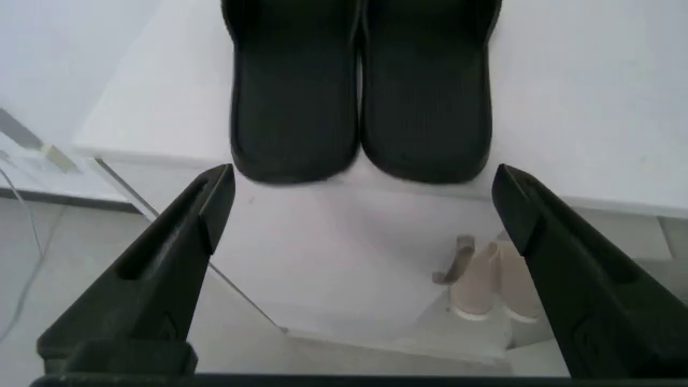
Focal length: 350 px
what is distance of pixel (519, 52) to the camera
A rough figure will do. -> 25 cm
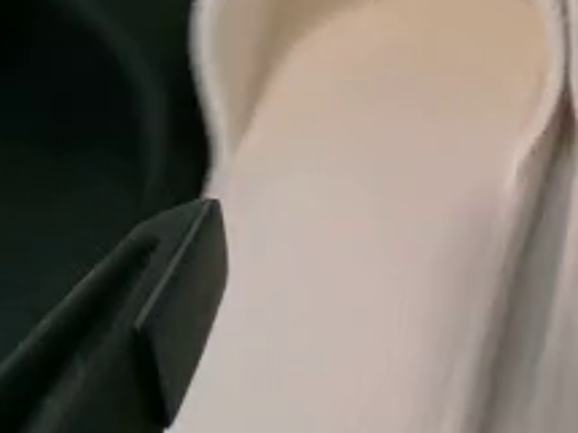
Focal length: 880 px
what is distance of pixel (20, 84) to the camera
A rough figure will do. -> 28 cm
